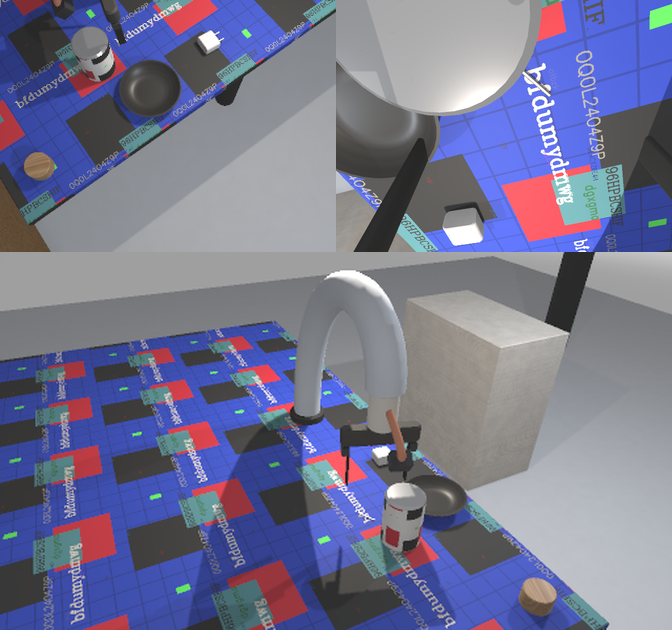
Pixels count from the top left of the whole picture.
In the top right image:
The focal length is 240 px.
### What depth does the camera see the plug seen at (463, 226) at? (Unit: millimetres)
271 millimetres

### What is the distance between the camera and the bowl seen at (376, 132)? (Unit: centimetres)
22.4 centimetres

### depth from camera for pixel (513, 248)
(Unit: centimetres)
34.1 centimetres

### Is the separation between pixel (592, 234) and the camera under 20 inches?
Yes

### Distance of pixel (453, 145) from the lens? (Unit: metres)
0.238 metres

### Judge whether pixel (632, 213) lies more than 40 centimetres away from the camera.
No

